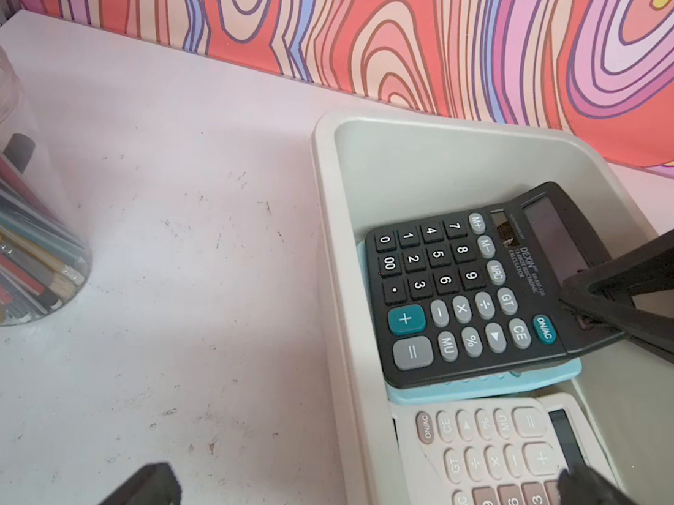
Input: If the gripper's lateral error is its position minus the blue calculator @ (486, 389)'s, with rightward positive in the camera view, is that error negative or positive?
A) negative
B) positive
Output: A
Input: Measuring in pixels up from the bottom edge of the photo, is the blue calculator @ (486, 389) at a lesser height than the black calculator @ (467, 283)?
A) no
B) yes
Output: B
Input: If I rotate the picture 90 degrees clockwise, is the gripper above or below the blue calculator @ (486, 389)?
A) above
B) below
Output: A
